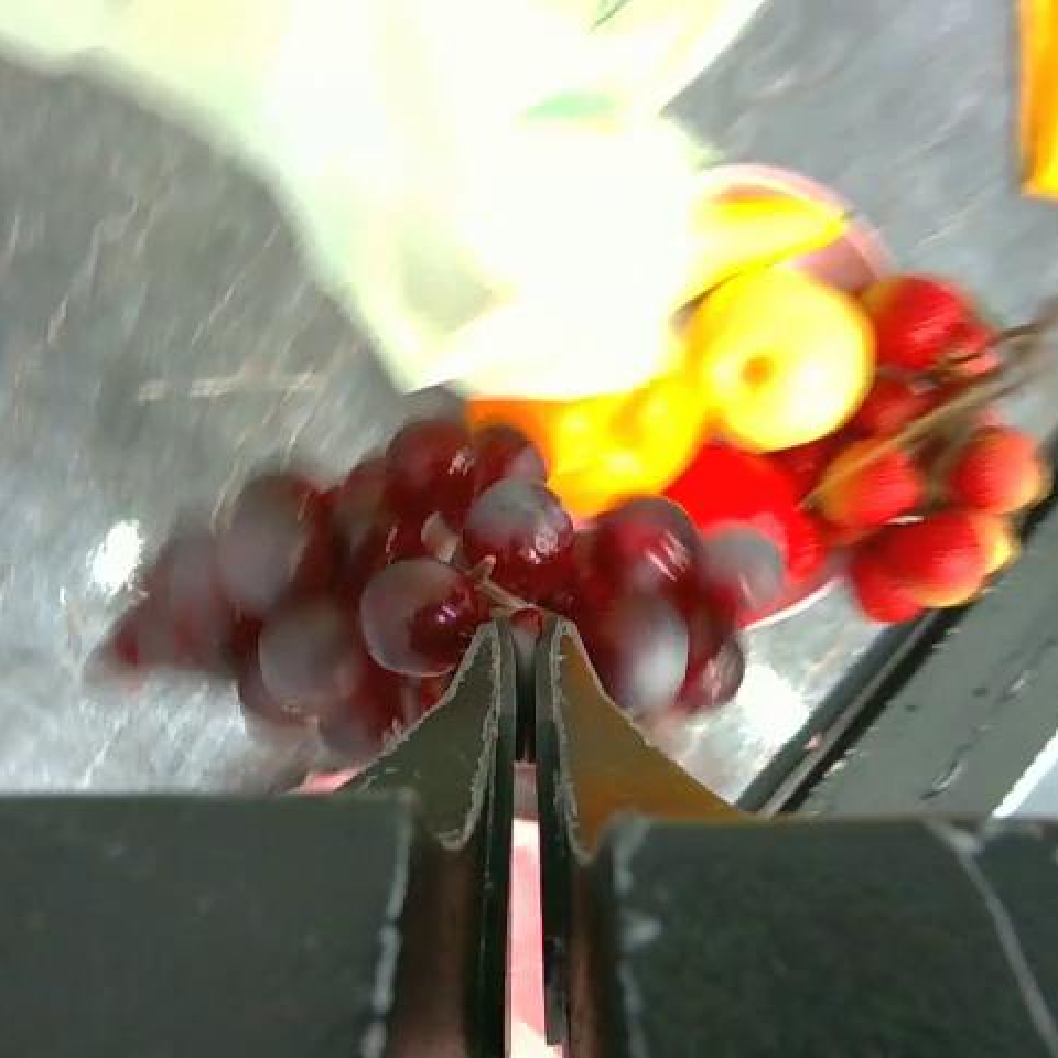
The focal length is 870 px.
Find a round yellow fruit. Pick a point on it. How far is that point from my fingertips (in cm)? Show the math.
Where the fingertips would meet: at (529, 640), depth ≈ 14.9 cm
Round yellow fruit: at (779, 342), depth ≈ 32.5 cm
Ahead = object depth - fingertip depth = 32.5 - 14.9 = 17.6 cm
Right of the fingertips ≈ 9.2 cm
Down from the fingertips ≈ -9.0 cm
Straight-line distance = sqrt(ahead^2 + right^2 + down^2) = sqrt(17.6^2 + 9.2^2 + (-9.0)^2) = 21.8 cm
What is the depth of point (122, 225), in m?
0.304
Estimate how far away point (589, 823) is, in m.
0.069
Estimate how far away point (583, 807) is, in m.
0.073
